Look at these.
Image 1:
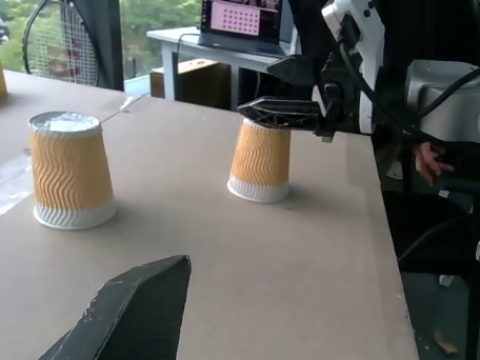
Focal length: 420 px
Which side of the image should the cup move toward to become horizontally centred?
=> right
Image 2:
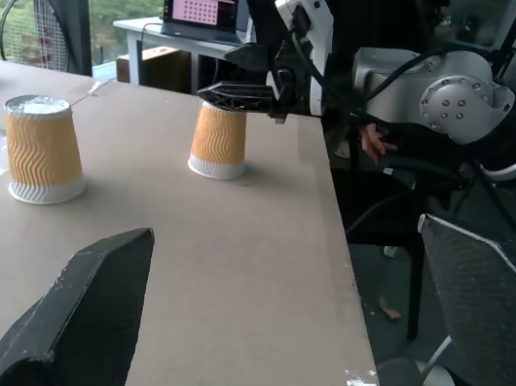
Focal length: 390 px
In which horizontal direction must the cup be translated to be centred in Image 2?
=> right
